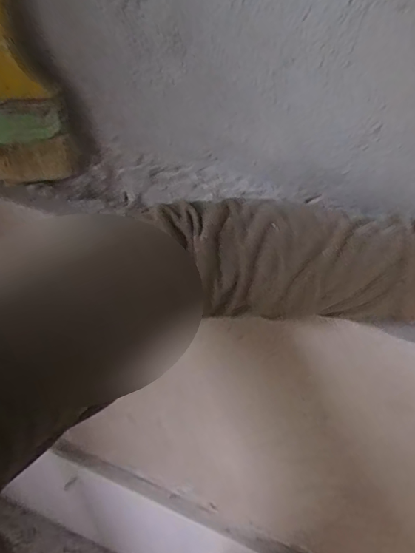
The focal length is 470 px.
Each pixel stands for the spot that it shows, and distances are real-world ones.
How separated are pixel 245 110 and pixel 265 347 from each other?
0.207 meters

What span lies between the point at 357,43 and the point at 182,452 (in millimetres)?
586

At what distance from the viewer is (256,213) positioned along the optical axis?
0.315 meters

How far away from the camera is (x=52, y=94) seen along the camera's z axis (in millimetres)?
407

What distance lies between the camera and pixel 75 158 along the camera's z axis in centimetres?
44.9

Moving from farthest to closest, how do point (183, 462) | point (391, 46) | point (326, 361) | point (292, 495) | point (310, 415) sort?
point (183, 462), point (292, 495), point (310, 415), point (326, 361), point (391, 46)

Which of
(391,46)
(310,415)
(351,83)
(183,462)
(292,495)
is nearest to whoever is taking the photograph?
(391,46)

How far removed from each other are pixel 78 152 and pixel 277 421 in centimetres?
34.0

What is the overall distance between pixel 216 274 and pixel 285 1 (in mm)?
188

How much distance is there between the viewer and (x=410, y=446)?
44.6 cm

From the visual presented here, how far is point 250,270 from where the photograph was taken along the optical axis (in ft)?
1.014

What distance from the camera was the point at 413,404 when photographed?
15.77 inches

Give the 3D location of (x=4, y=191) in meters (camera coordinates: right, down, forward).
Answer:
(-0.194, -0.082, 0.452)

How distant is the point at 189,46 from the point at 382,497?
1.658 feet

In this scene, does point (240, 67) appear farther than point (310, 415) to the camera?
No

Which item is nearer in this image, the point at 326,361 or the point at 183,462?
the point at 326,361

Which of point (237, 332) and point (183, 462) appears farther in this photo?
point (183, 462)

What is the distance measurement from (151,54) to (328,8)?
145 millimetres

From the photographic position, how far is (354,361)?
0.388 m

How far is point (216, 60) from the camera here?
13.66 inches

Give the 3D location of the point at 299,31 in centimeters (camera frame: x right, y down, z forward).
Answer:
(6.4, -16.9, 30.8)

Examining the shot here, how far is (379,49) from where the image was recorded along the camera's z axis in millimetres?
297

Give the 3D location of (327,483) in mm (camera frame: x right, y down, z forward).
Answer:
(141, 241, 571)
